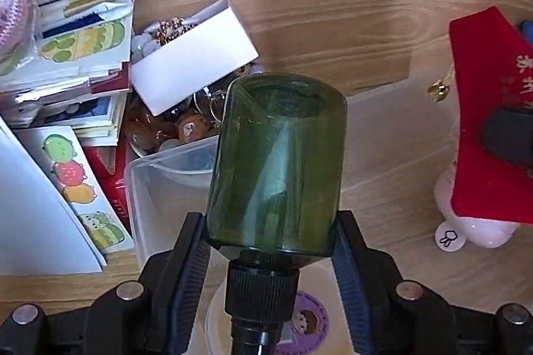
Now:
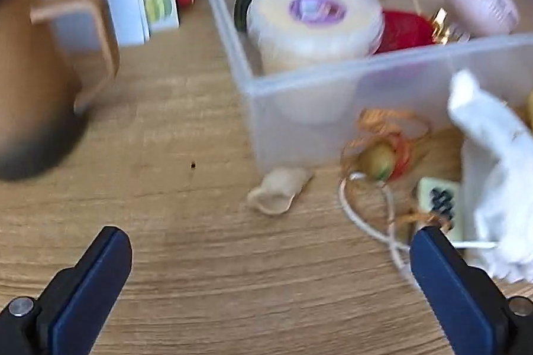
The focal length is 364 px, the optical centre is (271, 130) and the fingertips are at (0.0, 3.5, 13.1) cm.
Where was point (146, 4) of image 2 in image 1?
[92, 235]
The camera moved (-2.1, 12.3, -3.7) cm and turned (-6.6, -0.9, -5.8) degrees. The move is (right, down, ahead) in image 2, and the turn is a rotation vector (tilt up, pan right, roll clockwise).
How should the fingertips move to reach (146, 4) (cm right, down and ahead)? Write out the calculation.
In image 1: (92, 235)
Lens distortion: too large to triangulate
Depth ≈ 24.6 cm
Right of the camera ≈ -9.2 cm
Down from the camera ≈ -9.3 cm
Offset = (right, down, depth) - fingertips = (-9.2, -9.3, 24.6) - (0.0, 3.5, 13.1) = (-9.2, -12.8, 11.5) cm
Between the fingers? no
